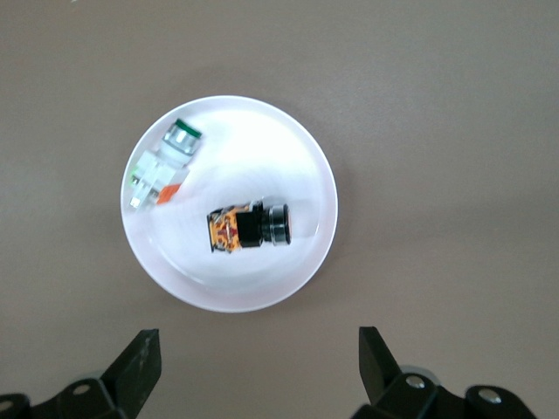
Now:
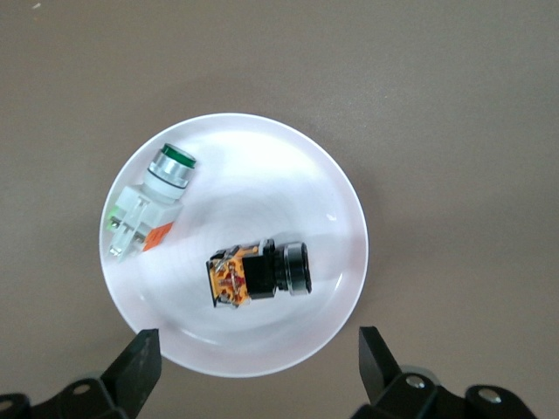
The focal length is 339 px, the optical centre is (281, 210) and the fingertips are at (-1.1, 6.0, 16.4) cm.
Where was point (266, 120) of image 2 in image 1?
[260, 103]
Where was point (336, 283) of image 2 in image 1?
[311, 240]
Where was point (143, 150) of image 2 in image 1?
[160, 123]
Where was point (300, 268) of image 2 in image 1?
[281, 223]
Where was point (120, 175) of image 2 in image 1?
[140, 141]
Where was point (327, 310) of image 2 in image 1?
[303, 262]
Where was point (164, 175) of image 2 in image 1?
[176, 143]
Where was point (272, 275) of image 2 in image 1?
[259, 228]
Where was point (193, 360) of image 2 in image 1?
[193, 297]
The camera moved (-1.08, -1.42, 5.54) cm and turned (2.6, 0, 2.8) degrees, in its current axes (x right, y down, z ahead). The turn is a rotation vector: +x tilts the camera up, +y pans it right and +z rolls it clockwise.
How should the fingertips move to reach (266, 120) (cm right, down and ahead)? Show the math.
Match in image 1: (260, 103)
Lens distortion: small
Corrected for the turn = (260, 103) rotated by (-2.6, 0, -2.8) degrees = (256, 121)
Shift in x = 256 - 266 = -10 px
Pixels from centre = 256 - 281 = -25 px
Depth = (focal length · move right - pixels from centre · move ahead) / shift = (339 · (-1.08) - (-25) · 5.54) / (-10) = (-366.12 - (-138.5)) / (-10) = -227.62 / (-10) = 22.8 cm
Right of the camera = (x - centre x) · depth / focal length = (266 - 281) · 22.8 / 339 = -1.0 cm
Down from the camera = (y - centre y) · depth / focal length = (120 - 210) · 22.8 / 339 = -6.1 cm
From the fingertips = (right, down, depth) - fingertips = (-1.0, -6.1, 22.8) - (-1.1, 6.0, 16.4) = (0.1, -12.1, 6.4) cm
Would closing now pinch that exact spot? no
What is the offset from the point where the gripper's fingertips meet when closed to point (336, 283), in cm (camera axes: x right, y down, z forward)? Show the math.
Match in image 1: (311, 240)
Lens distortion: small
Corrected for the turn = (311, 240) rotated by (-2.6, 0, -2.8) degrees = (313, 254)
Shift in y = 254 - 283 = -29 px
Pixels from centre = 254 - 210 = 44 px
Depth = (focal length · move down - pixels from centre · move ahead) / shift = (339 · (-1.42) - 44 · 5.54) / (-29) = (-481.38 - 243.76) / (-29) = -725.14 / (-29) = 25.0 cm
Right of the camera = (x - centre x) · depth / focal length = (336 - 281) · 25.0 / 339 = 4.1 cm
Down from the camera = (y - centre y) · depth / focal length = (283 - 210) · 25.0 / 339 = 5.4 cm
From the fingertips = (right, down, depth) - fingertips = (4.1, 5.4, 25.0) - (-1.1, 6.0, 16.4) = (5.2, -0.6, 8.6) cm
Would closing now pinch that exact spot? no
